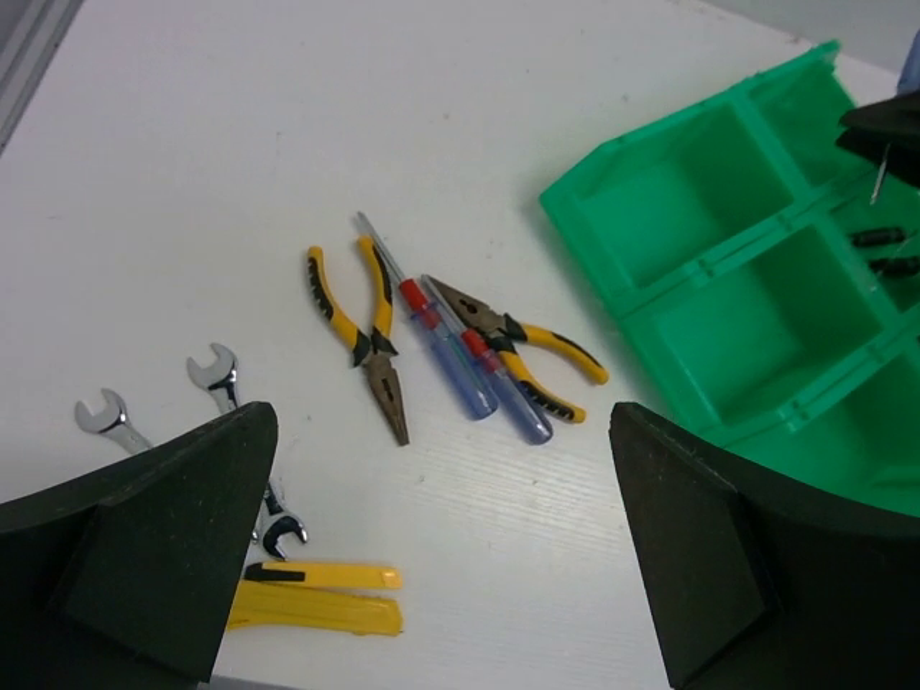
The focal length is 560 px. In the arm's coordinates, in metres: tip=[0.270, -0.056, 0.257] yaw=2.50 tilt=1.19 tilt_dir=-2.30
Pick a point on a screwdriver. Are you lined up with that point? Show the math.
Screwdriver: pixel (480, 401)
Spot straight below the gripper: (383, 481)
Gap right in the picture ≈ 0.070 m
Gap up in the picture ≈ 0.057 m
Picture right, in the arm's axes = (cos(yaw), sin(yaw)) = (cos(2.50), sin(2.50)) = (-0.801, 0.598)
Picture up, in the arm's axes = (-sin(yaw), cos(yaw)) = (-0.598, -0.801)
Move = gap right * picture right + gap up * picture up = 0.070 * (-0.801, 0.598) + 0.057 * (-0.598, -0.801) = (-0.090, -0.004) m
Goal = tip + move = (0.270, -0.056) + (-0.090, -0.004) = (0.180, -0.060) m
Length of the move = sqrt((-0.090)^2 + (-0.004)^2) = 0.090 m
Lined up (within 0.02 m)? 0.090 >= 0.02, so no
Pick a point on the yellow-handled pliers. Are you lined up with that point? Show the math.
Yellow-handled pliers: pixel (499, 331)
Spot straight below the gripper: (383, 481)
Gap right in the picture ≈ 0.085 m
Gap up in the picture ≈ 0.113 m
Picture right, in the arm's axes = (cos(yaw), sin(yaw)) = (cos(2.50), sin(2.50)) = (-0.801, 0.598)
Picture up, in the arm's axes = (-sin(yaw), cos(yaw)) = (-0.598, -0.801)
Move = gap right * picture right + gap up * picture up = 0.085 * (-0.801, 0.598) + 0.113 * (-0.598, -0.801) = (-0.136, -0.040) m
Goal = tip + move = (0.270, -0.056) + (-0.136, -0.040) = (0.134, -0.096) m
Length of the move = sqrt((-0.136)^2 + (-0.040)^2) = 0.142 m
Lined up (within 0.02 m)? 0.142 >= 0.02, so no
